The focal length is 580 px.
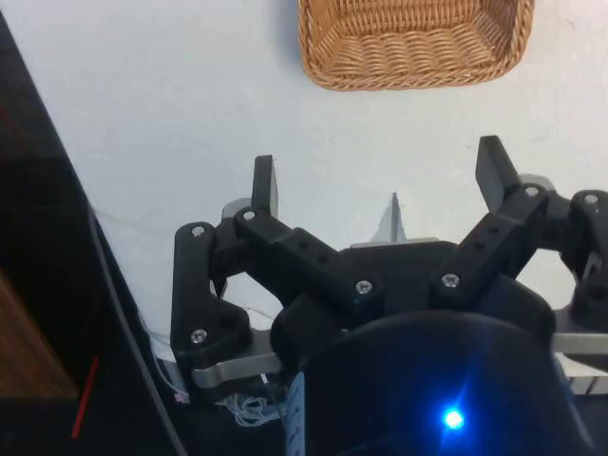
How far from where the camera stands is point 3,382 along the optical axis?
3.907 ft

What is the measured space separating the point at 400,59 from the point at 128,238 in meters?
0.434

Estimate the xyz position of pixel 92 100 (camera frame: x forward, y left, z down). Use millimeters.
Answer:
(617, 226, -146)

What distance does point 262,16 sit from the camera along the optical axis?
548 millimetres

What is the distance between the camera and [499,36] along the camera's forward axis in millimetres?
507

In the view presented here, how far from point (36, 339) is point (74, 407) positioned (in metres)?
0.197

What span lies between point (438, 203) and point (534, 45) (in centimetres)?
21.8

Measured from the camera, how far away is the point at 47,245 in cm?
146.7

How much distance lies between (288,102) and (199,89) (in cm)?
9.3

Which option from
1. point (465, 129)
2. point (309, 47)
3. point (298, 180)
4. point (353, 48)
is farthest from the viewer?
point (298, 180)

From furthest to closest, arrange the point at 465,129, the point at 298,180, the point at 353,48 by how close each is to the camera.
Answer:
the point at 298,180 > the point at 465,129 > the point at 353,48

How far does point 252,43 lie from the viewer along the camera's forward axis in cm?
56.7

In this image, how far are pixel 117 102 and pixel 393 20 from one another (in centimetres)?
29.8

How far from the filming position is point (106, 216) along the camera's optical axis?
2.432 ft

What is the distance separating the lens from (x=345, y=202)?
719mm

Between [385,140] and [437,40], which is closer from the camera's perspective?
[437,40]

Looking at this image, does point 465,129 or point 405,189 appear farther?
point 405,189

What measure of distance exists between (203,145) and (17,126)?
0.934 metres

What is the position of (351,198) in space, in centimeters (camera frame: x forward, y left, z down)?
(71.3, -5.6, -5.0)

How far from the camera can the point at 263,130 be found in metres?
0.642

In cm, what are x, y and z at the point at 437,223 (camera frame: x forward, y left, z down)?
(74.3, -16.9, -1.9)

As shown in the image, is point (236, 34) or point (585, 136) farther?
point (585, 136)

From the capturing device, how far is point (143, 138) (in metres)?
0.651
